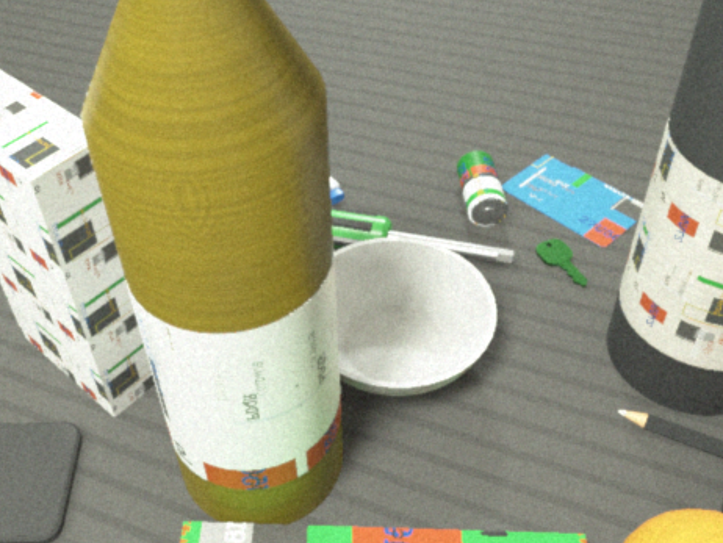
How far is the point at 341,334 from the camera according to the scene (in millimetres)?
522

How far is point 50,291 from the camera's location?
431 mm

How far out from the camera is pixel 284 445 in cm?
39.2

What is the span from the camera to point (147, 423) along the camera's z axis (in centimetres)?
48.4

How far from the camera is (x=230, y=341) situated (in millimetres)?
332

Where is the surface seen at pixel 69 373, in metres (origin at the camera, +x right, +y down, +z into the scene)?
(-0.172, 0.060, 0.500)

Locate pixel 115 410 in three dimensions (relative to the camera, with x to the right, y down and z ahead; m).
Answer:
(-0.140, 0.079, 0.483)

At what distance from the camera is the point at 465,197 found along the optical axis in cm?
59.2

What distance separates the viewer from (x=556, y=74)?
71.8 centimetres

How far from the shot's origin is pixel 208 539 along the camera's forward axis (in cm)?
42.3

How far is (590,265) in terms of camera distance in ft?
1.862

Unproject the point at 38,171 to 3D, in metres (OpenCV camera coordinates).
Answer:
(-0.140, -0.043, 0.361)
